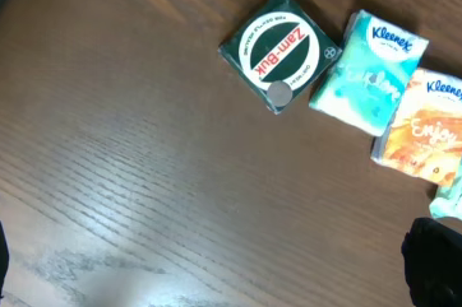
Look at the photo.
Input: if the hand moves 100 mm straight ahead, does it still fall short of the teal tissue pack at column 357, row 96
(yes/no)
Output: Yes.
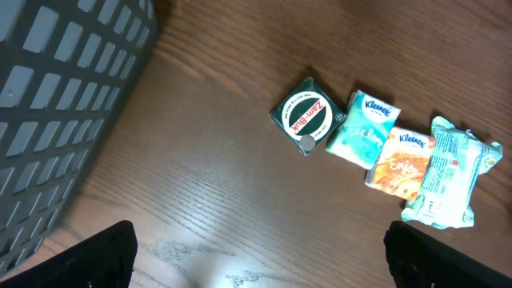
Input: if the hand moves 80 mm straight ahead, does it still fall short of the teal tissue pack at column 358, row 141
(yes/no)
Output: Yes.
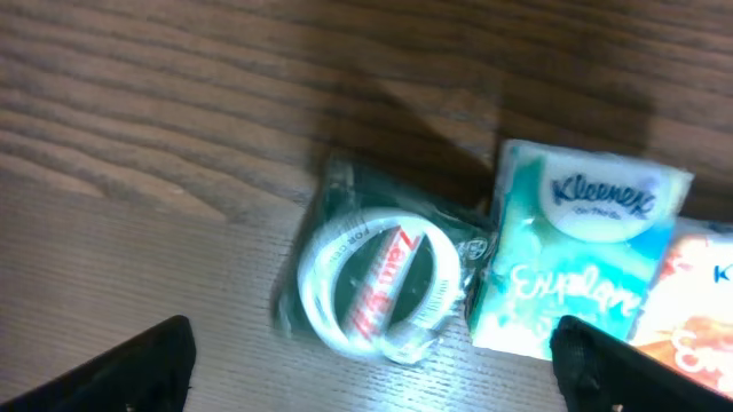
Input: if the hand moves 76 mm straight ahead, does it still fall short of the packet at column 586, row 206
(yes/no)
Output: No.
